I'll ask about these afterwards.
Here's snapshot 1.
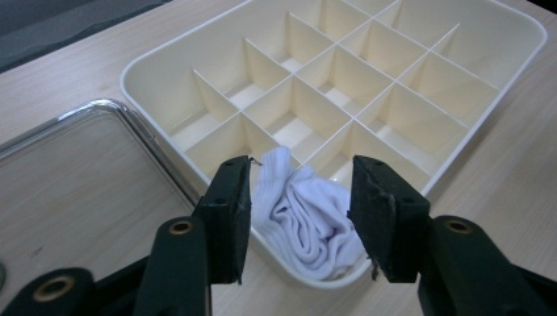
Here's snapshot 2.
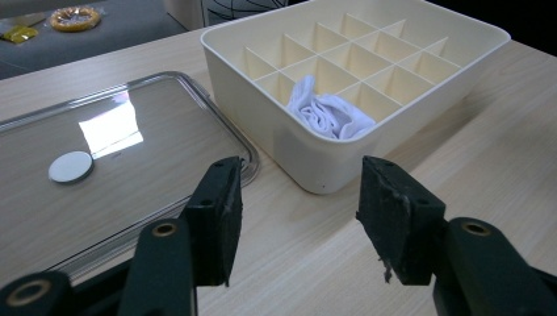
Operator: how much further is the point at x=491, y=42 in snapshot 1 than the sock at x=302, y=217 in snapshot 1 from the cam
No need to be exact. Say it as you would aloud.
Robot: Eleven centimetres.
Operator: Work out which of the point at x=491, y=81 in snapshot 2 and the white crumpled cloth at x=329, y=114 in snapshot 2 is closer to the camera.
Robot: The white crumpled cloth at x=329, y=114 in snapshot 2.
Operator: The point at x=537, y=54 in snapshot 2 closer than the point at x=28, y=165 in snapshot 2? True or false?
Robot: False.
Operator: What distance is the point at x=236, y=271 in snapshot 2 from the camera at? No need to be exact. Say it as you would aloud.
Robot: Twenty-one centimetres.
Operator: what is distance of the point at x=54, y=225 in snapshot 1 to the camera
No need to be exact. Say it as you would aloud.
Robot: Twenty-two centimetres.
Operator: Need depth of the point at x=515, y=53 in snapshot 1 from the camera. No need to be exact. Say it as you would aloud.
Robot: Twenty-four centimetres.
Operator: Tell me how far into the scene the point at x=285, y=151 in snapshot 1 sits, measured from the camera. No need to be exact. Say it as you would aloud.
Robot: Seventeen centimetres.
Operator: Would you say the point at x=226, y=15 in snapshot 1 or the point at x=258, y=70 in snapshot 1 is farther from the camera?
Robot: The point at x=258, y=70 in snapshot 1.
